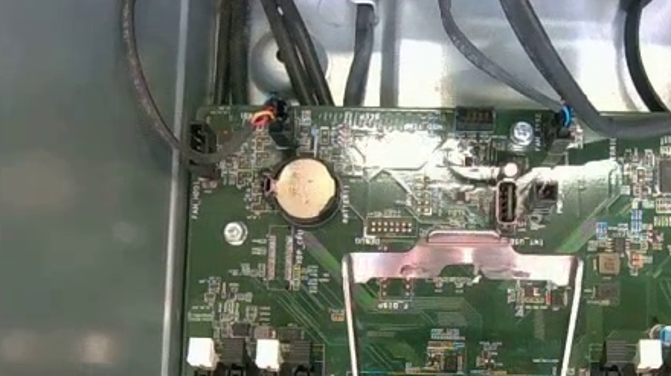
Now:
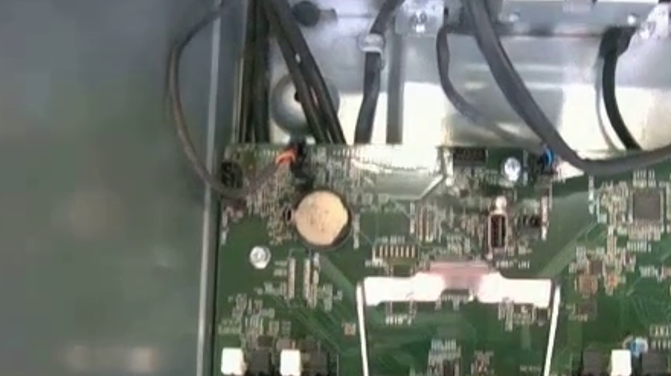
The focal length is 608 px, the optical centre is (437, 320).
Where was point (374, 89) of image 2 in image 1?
[366, 46]
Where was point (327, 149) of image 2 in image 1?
[312, 112]
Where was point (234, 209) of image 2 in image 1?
[206, 179]
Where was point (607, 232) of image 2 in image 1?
[631, 205]
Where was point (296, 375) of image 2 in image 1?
[275, 367]
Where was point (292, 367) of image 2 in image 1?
[269, 358]
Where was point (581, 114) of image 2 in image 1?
[600, 75]
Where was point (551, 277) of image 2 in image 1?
[569, 253]
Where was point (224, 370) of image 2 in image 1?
[192, 361]
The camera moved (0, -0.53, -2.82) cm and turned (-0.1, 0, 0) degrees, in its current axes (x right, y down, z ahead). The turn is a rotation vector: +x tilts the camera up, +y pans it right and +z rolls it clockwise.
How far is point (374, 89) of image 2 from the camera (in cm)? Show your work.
Same point in image 1: (366, 46)
Lens distortion: small
Without the rotation = (366, 46) rotated by (0.1, 0, 0) degrees = (366, 45)
Parallax in y = 45 − 89 = -44 px
Pixels from centre = 45 − 320 = -275 px
Depth = (focal length × move down − pixels from centre × move ahead) / parallax = (608 × (-0.53) − (-275) × (-2.82)) / (-44) = (-322.24 − 775.5) / (-44) = -1097.74 / (-44) = 24.9 cm
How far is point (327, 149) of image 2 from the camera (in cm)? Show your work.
Same point in image 1: (312, 112)
Lens distortion: small
Without the rotation = (312, 112) rotated by (0.1, 0, 0) degrees = (312, 111)
Parallax in y = 111 − 149 = -38 px
Pixels from centre = 111 − 320 = -209 px
Depth = (focal length × move down − pixels from centre × move ahead) / parallax = (608 × (-0.53) − (-209) × (-2.82)) / (-38) = (-322.24 − 589.38) / (-38) = -911.62 / (-38) = 24.0 cm
